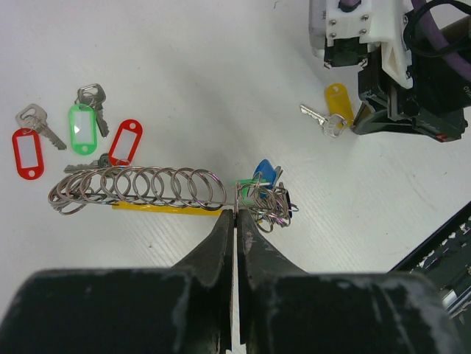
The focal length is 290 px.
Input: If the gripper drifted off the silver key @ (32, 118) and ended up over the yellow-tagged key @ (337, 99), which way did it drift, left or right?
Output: right
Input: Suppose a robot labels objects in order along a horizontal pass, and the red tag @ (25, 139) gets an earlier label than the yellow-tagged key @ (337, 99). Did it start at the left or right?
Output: left
